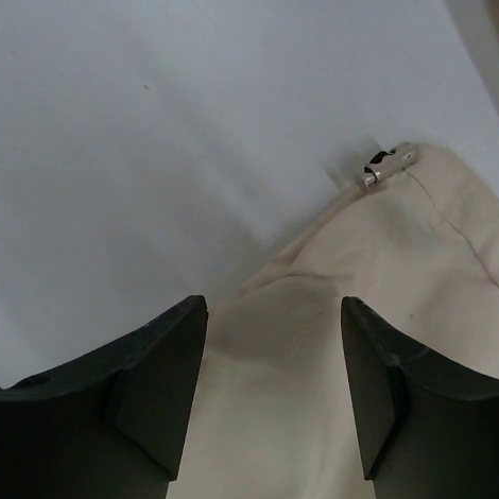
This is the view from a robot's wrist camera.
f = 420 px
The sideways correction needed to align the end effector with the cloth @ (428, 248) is 5.9 centimetres to the right.
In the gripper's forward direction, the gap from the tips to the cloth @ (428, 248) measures 2.7 centimetres.
